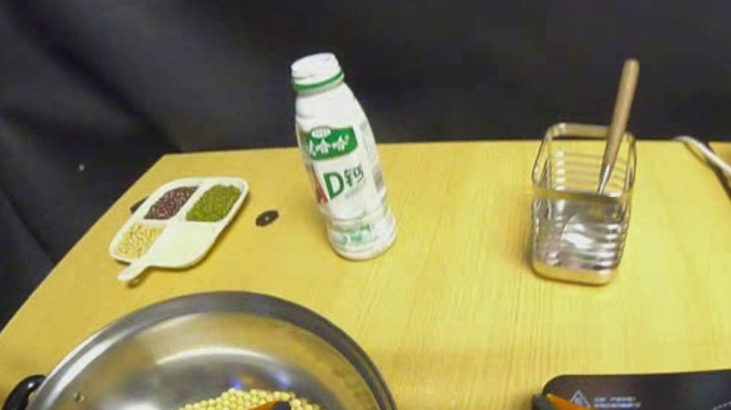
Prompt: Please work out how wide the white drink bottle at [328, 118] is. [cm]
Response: 6.0

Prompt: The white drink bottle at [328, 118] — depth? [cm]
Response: 35.3

